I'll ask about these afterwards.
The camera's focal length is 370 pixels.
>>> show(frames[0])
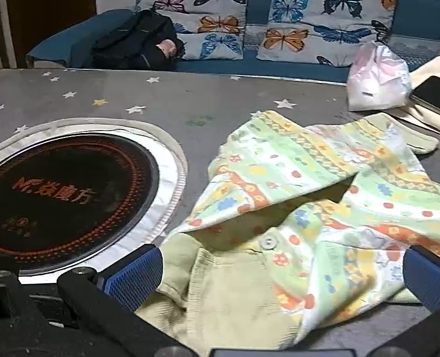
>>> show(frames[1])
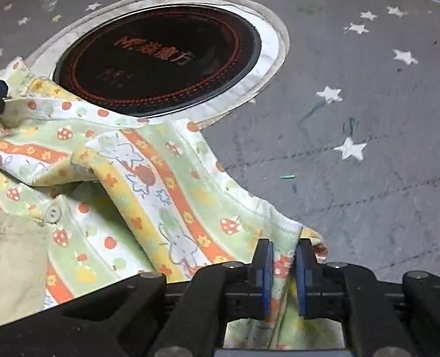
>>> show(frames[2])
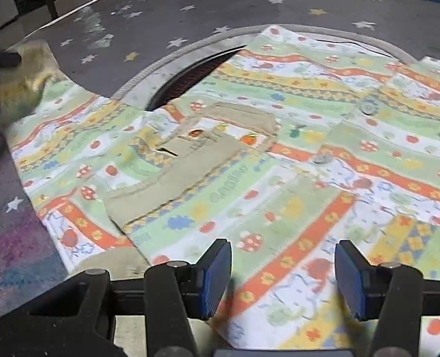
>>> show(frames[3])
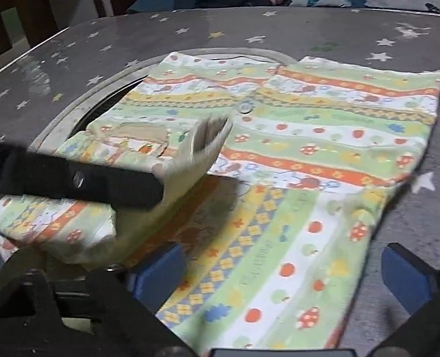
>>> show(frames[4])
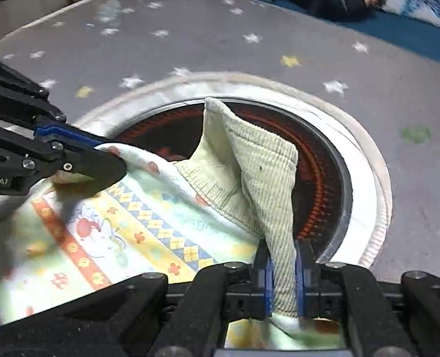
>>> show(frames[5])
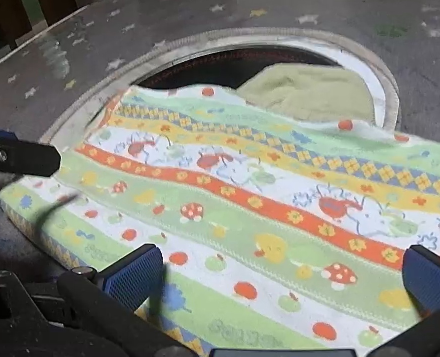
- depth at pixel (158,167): 0.229 m
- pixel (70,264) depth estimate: 0.189 m
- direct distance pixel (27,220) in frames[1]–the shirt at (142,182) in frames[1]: 0.103 m
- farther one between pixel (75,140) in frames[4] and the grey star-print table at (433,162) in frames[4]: the grey star-print table at (433,162) in frames[4]
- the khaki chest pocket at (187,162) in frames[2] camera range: 0.252 m
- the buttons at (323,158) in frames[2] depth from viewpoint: 0.245 m
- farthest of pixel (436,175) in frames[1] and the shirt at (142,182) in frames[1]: pixel (436,175) in frames[1]
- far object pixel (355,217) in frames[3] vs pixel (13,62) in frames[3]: pixel (13,62) in frames[3]
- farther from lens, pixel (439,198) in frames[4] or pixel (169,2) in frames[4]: pixel (169,2) in frames[4]
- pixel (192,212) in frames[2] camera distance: 0.216 m
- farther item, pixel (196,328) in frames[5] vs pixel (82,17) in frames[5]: pixel (82,17) in frames[5]
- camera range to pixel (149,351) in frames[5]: 0.063 m
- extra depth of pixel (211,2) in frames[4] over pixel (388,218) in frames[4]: 0.347 m
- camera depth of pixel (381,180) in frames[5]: 0.179 m
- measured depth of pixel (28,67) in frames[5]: 0.537 m
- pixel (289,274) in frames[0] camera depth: 0.242 m
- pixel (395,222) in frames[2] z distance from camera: 0.183 m
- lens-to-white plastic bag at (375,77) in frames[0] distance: 0.451 m
